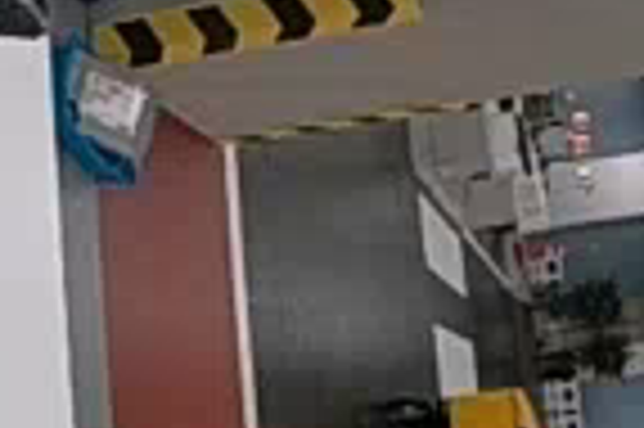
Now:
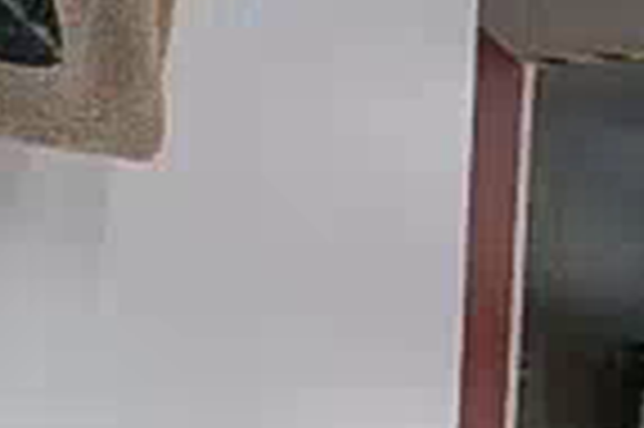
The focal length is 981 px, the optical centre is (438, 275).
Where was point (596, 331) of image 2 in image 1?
[339, 398]
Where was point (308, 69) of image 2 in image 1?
out of view
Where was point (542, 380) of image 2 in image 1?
out of view
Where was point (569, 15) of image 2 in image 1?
[255, 94]
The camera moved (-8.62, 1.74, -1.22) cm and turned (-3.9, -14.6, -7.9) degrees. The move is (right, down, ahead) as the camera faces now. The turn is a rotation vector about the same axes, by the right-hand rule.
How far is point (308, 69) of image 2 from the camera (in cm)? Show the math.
Match in image 1: out of view, so can't triangulate
Depth ~ 44.8 cm
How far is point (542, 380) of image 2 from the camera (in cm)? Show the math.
Match in image 1: out of view, so can't triangulate
Depth ~ 348.0 cm
